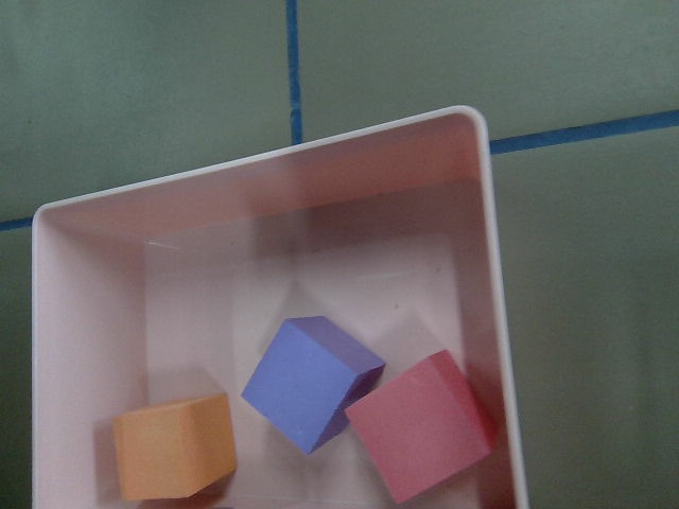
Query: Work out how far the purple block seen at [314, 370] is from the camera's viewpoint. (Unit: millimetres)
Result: 310 millimetres
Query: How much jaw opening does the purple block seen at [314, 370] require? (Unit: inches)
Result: 2.5 inches
